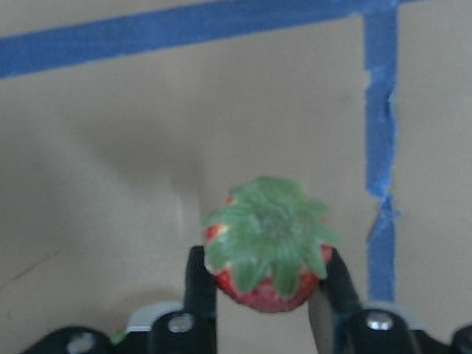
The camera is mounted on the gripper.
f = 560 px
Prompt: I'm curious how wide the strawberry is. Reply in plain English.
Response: Maybe 1.2 inches.

